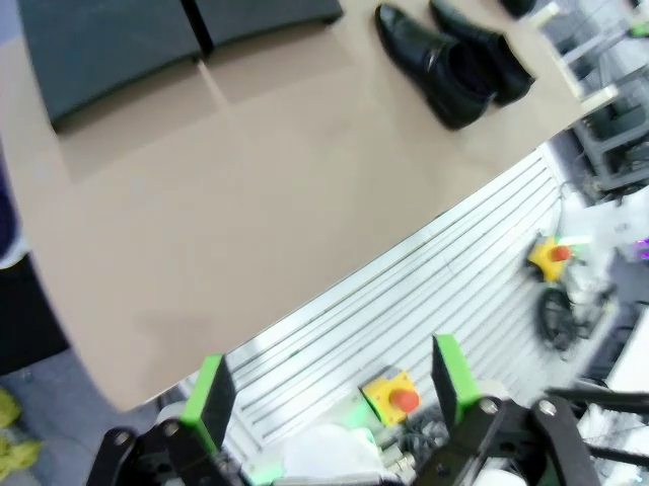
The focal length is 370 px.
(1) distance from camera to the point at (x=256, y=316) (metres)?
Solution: roughly 0.439 m
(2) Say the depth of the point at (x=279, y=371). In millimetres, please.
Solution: roughly 575 mm
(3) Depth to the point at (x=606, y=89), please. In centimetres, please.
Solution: roughly 99.5 cm
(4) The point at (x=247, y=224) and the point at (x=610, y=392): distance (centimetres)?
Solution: roughly 65.1 cm
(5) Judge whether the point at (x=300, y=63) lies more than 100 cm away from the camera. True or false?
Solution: false
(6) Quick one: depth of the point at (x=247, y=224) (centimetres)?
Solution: roughly 45.3 cm
